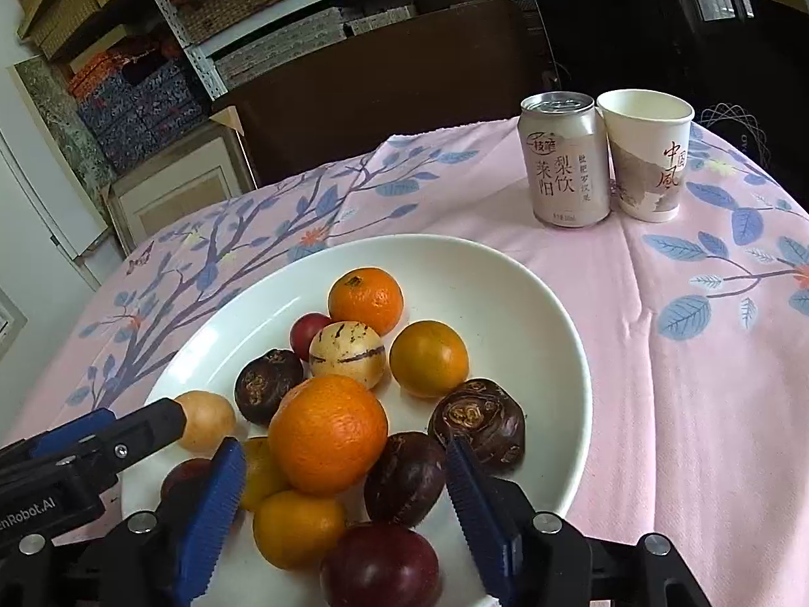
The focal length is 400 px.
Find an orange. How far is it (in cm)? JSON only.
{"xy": [328, 432], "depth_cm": 13.9}
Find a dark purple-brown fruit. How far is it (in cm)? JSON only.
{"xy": [476, 411], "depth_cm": 16.0}
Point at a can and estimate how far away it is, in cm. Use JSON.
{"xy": [560, 125], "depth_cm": 20.2}
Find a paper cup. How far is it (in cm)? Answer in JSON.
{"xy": [646, 125], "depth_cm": 16.7}
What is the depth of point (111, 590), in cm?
5.3
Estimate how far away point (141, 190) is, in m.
1.191
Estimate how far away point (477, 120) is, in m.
0.871
